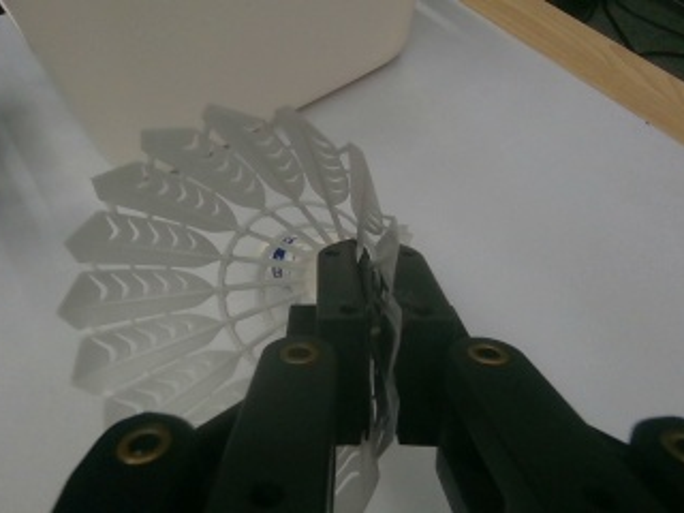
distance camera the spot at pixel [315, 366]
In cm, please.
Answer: 6.8 cm
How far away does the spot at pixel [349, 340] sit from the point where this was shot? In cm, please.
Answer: 7.9 cm
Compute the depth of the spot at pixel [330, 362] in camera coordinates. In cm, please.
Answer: 6.9 cm
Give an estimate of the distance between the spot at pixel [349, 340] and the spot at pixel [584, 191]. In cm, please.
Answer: 28.3 cm
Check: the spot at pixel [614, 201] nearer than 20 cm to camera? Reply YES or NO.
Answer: NO
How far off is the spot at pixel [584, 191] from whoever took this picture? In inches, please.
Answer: 12.1 in
